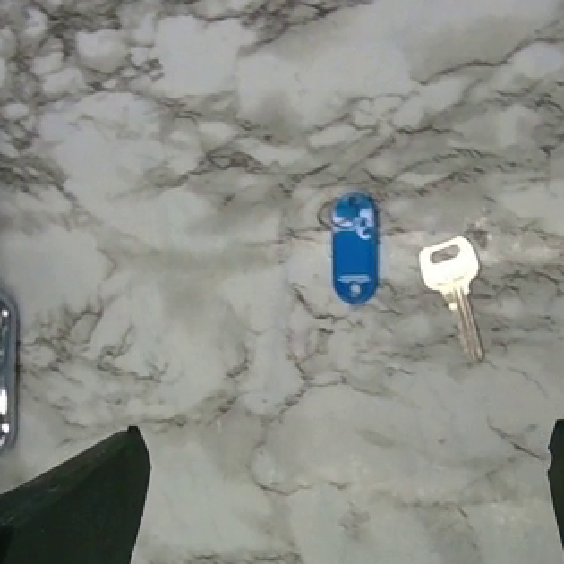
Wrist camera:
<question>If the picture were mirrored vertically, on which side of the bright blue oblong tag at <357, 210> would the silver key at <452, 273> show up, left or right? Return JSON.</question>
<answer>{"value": "right"}</answer>
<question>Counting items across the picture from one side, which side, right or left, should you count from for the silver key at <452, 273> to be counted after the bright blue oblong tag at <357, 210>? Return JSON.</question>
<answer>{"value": "left"}</answer>
